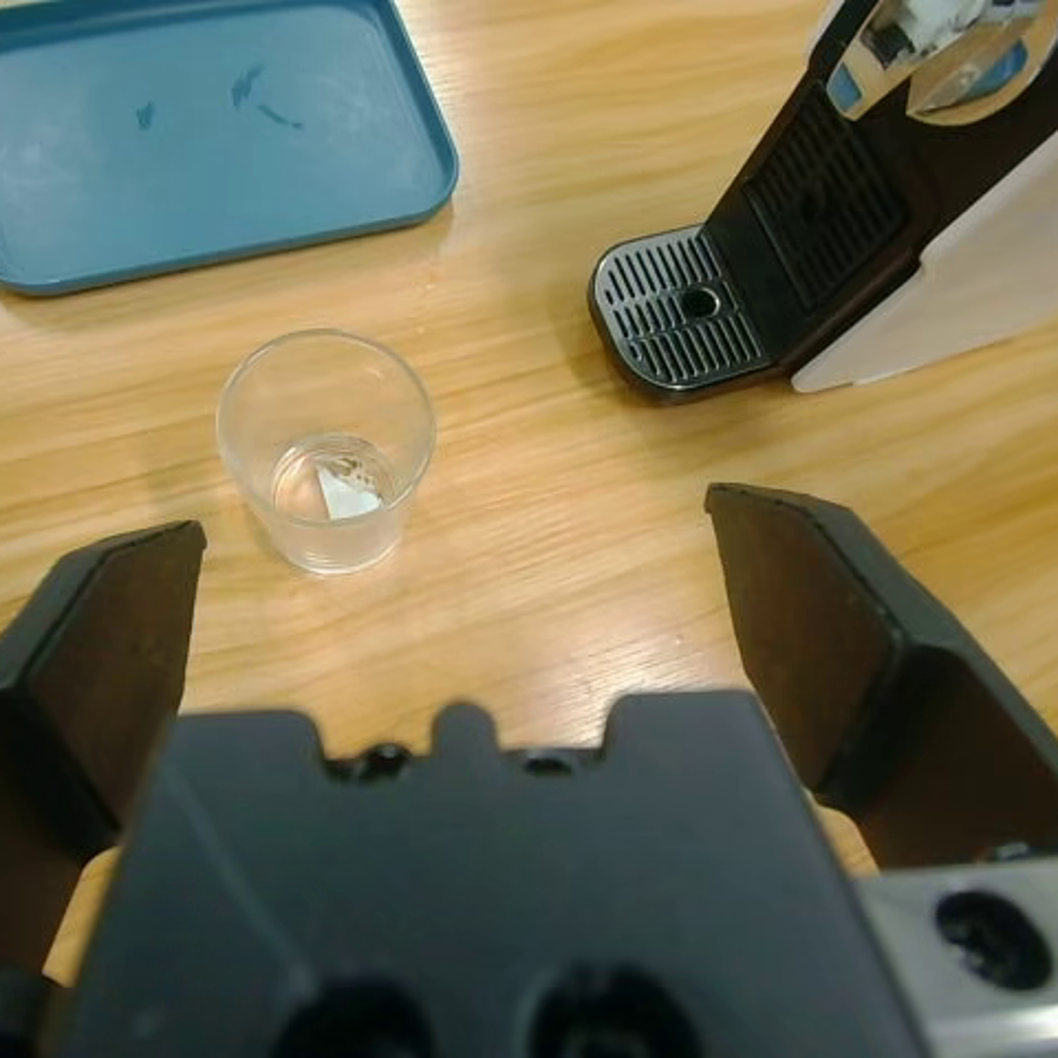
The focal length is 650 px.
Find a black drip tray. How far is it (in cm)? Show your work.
Position in the image: (673, 320)
Edges: (632, 241), (707, 388)
Apparent size = √((707 - 632)² + (388 - 241)²) = 165 px
Physical size ≈ 8.4 cm
Distance = focal length · physical size / apparent size = 650 · 8.4 / 165 = 33.1 cm
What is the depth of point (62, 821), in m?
0.083
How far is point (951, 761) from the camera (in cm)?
7.1
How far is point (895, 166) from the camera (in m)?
0.230
